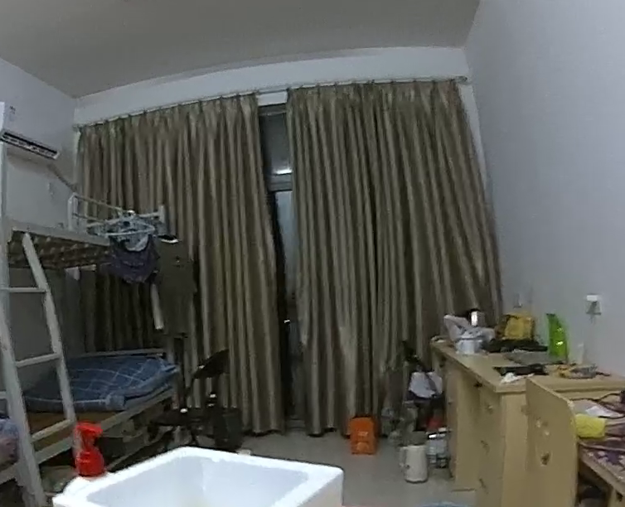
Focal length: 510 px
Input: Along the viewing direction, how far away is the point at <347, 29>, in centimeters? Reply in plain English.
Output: The point at <347, 29> sits 371.1 cm from the camera.
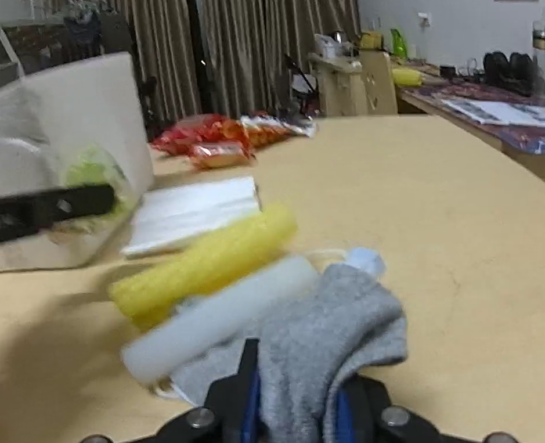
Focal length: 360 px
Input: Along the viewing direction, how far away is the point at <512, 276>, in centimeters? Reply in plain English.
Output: The point at <512, 276> sits 19.0 cm from the camera.
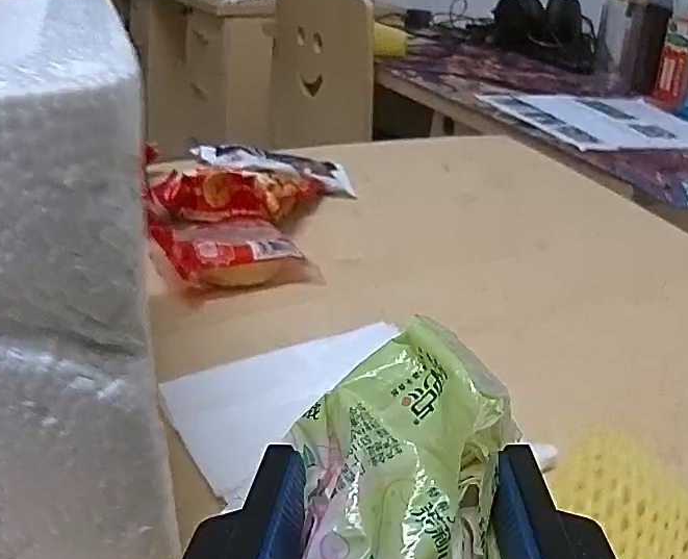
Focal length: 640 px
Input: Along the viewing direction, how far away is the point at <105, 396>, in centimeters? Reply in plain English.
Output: The point at <105, 396> sits 10.5 cm from the camera.
